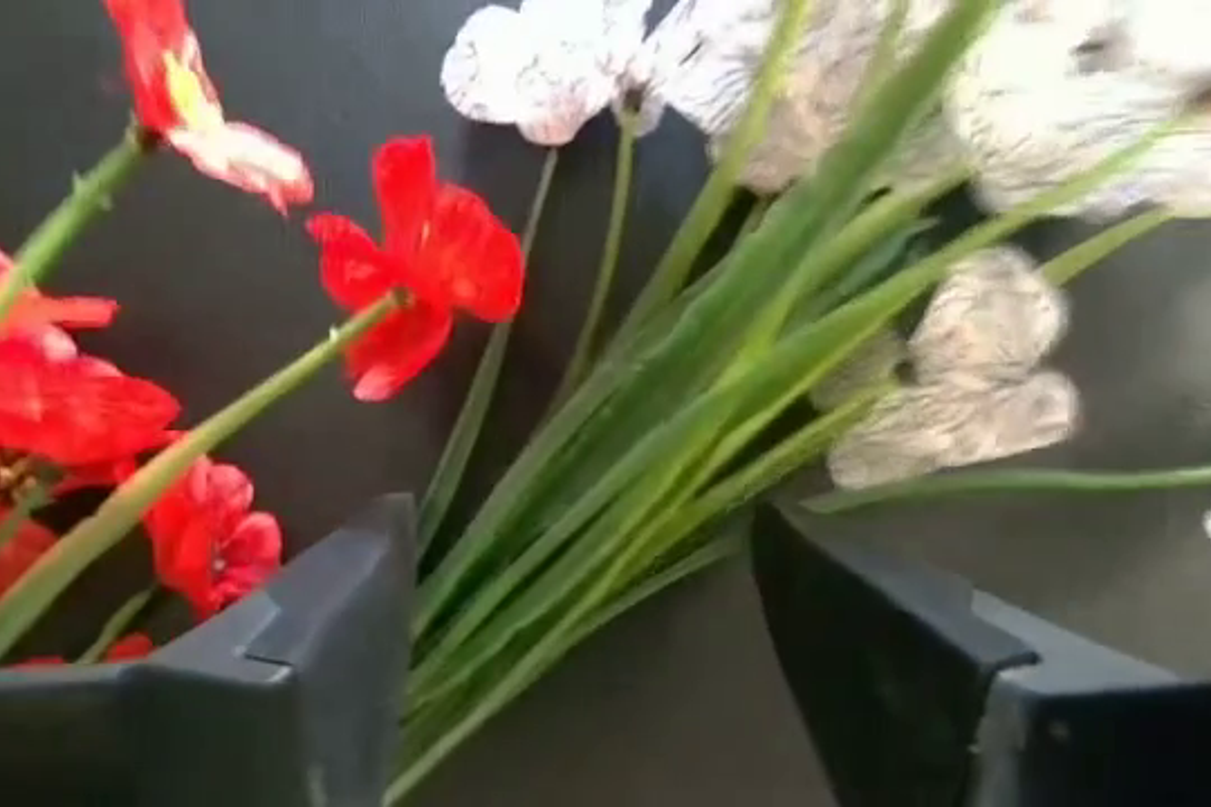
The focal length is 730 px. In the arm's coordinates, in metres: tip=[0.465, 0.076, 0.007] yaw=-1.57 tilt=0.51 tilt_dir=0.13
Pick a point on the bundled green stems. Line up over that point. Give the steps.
Bundled green stems: pixel (642, 451)
Spot straight below the gripper: (616, 531)
Error right in the picture: about 0.003 m
Error up in the picture: about 0.011 m
Picture right, in the arm's axes = (cos(yaw), sin(yaw)) = (cos(-1.57), sin(-1.57)) = (0.001, -1.000)
Picture up, in the arm's axes = (-sin(yaw), cos(yaw)) = (1.000, 0.001)
Move = error right * picture right + error up * picture up = 0.003 * (0.001, -1.000) + 0.011 * (1.000, 0.001) = (0.011, -0.003) m
Target = tip + move = (0.465, 0.076) + (0.011, -0.003) = (0.476, 0.073) m
Length of the move = sqrt(0.011^2 + (-0.003)^2) = 0.011 m
Already lined up (within 0.02 m)? 0.011 < 0.02, so yes
